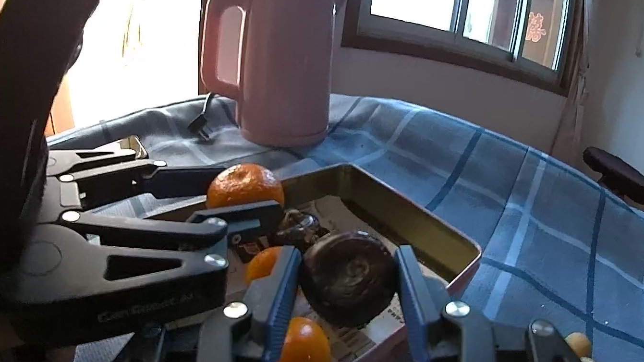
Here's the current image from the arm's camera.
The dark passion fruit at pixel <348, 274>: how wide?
roughly 1.5 inches
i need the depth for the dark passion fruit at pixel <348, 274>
roughly 4.2 inches
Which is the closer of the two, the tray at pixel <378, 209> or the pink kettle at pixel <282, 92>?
the tray
